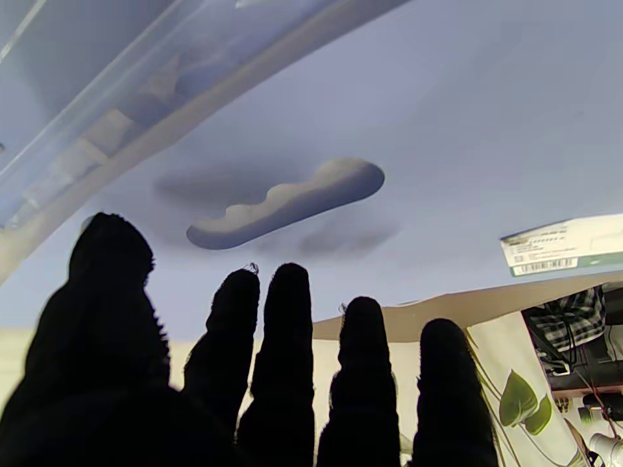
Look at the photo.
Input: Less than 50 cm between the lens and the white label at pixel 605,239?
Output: yes
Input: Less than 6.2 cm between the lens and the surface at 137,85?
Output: no
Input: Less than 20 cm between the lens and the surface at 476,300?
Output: no
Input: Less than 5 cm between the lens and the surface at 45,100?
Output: no
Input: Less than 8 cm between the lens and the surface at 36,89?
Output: no
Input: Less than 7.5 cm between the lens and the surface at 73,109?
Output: no
